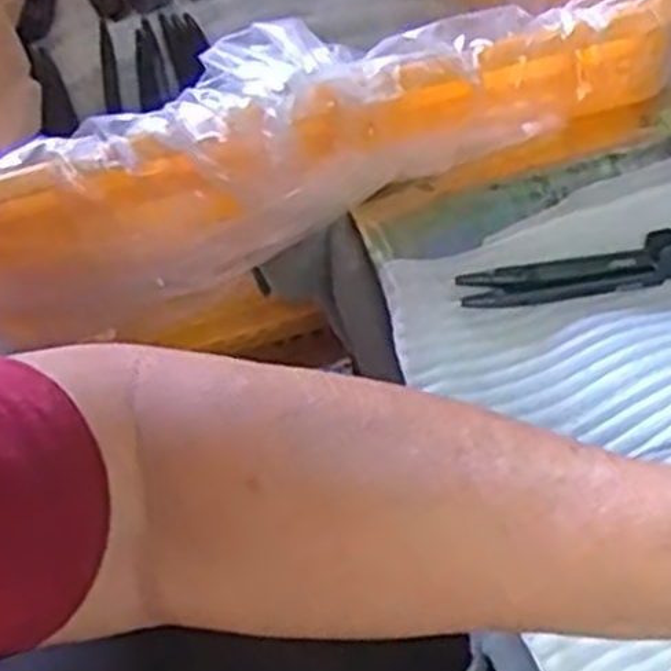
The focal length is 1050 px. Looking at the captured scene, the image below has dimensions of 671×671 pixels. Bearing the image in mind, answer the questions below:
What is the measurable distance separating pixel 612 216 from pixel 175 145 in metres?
0.180

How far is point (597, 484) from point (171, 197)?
0.758 ft

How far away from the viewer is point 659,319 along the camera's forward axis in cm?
40.8

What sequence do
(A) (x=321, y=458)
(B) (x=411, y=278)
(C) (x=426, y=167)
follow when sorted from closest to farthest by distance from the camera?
(A) (x=321, y=458) → (B) (x=411, y=278) → (C) (x=426, y=167)

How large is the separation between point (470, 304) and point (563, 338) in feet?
0.125

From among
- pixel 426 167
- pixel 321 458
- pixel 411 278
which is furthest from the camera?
pixel 426 167

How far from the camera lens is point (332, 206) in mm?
446

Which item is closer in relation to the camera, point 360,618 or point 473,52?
point 360,618

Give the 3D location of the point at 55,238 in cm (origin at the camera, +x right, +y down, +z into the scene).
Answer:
(-11.2, -4.0, 43.4)

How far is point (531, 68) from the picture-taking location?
0.444m

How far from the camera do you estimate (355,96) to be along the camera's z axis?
1.399 feet

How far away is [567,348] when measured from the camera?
0.403 meters

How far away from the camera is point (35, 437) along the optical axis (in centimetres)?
26.8

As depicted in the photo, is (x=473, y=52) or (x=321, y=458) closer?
(x=321, y=458)

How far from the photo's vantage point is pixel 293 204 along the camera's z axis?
0.440 meters

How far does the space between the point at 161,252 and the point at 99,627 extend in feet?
0.598

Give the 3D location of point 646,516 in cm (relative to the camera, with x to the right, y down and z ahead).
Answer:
(7.8, 4.5, 26.7)

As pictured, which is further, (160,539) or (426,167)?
(426,167)

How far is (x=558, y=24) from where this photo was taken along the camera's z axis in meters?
0.437

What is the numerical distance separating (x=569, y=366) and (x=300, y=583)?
6.19 inches

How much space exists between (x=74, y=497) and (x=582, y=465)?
0.128 meters

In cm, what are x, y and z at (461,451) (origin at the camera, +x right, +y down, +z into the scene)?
(3.4, 3.0, 28.2)

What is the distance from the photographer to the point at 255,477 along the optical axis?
0.280m
